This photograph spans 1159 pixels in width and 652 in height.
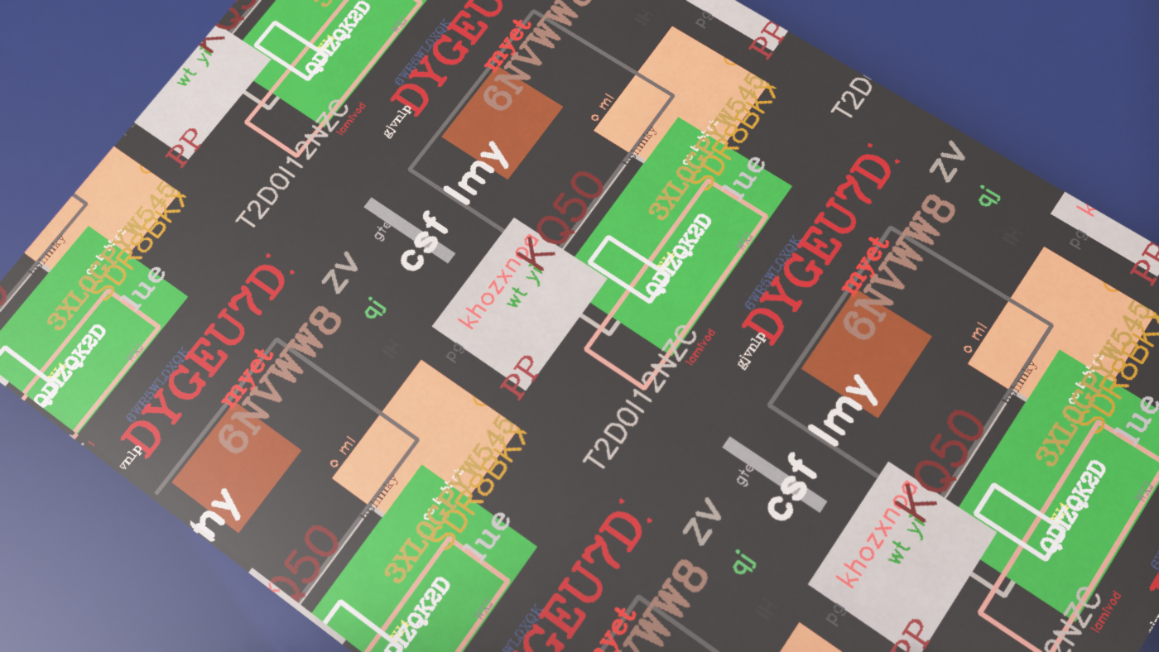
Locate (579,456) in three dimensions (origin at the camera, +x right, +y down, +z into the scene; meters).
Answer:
(0.000, 0.020, 0.201)

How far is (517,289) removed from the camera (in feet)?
0.686

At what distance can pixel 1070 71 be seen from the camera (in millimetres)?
228

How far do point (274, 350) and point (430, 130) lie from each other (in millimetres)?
45

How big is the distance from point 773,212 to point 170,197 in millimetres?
101

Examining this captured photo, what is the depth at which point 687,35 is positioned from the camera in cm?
22.0

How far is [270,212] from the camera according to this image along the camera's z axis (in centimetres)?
21.6

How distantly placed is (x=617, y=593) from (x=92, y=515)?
0.299 feet

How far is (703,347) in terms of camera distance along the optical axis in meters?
0.204

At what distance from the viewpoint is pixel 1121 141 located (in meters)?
0.223

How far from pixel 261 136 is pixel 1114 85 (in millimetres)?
149

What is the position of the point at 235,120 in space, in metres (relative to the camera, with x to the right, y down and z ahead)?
(-0.059, -0.035, 0.221)

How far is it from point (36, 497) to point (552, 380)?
9.1 cm

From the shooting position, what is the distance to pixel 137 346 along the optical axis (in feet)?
0.692

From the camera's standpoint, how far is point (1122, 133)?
22.4cm

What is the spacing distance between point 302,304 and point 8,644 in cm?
7.4

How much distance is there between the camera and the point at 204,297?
0.697 ft

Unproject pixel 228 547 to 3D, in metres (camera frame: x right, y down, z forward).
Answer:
(-0.055, 0.034, 0.201)
